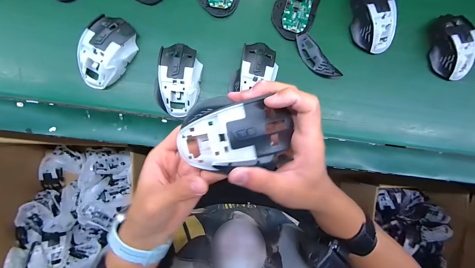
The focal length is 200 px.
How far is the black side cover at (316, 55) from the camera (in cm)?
36.3
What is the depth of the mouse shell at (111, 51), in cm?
32.4
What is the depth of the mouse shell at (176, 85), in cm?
33.4
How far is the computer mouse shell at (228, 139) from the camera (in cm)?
19.6
